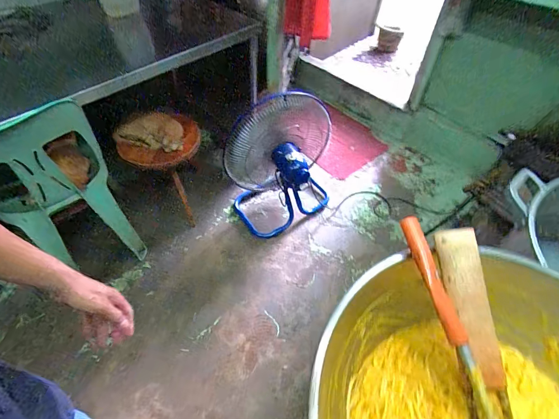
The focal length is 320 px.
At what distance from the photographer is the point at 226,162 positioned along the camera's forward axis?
1.479m

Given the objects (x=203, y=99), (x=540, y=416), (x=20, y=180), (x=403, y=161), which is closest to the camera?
(x=540, y=416)

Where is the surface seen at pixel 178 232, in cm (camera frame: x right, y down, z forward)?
(-45.4, 10.4, 144.9)

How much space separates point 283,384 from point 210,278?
0.499 meters

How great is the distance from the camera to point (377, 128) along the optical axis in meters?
1.849

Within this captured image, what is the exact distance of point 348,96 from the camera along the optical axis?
1.786 metres

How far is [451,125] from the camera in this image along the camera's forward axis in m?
1.582

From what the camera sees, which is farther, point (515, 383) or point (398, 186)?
point (398, 186)

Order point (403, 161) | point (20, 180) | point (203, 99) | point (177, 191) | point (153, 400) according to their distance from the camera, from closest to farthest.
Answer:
point (20, 180) < point (153, 400) < point (203, 99) < point (177, 191) < point (403, 161)

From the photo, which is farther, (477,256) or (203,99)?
(203,99)

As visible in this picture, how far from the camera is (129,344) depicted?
118.5 centimetres

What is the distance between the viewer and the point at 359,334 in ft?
1.567

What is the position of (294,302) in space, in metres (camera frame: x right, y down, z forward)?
(0.059, 0.369, 1.281)

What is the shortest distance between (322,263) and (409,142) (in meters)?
0.895

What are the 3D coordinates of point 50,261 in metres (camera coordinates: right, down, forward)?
(-0.336, 0.077, 0.474)

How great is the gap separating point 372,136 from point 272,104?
2.599 feet

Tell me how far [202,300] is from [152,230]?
0.391m

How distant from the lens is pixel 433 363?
485 mm

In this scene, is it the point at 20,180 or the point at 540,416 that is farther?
the point at 20,180

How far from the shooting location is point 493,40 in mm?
1071

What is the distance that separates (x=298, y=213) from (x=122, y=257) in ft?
2.532

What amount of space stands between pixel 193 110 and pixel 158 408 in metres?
1.084

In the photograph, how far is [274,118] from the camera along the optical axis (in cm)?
139.9
